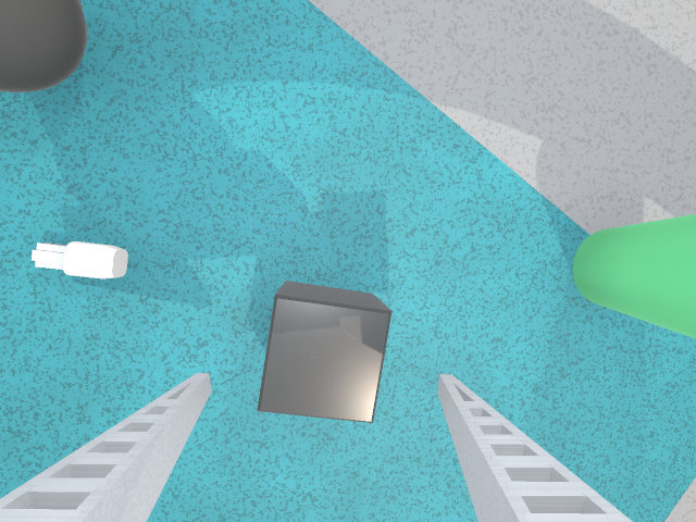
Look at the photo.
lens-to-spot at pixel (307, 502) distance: 18.5 centimeters.
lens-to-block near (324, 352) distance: 13.1 centimeters.
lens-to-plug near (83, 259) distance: 15.2 centimeters.
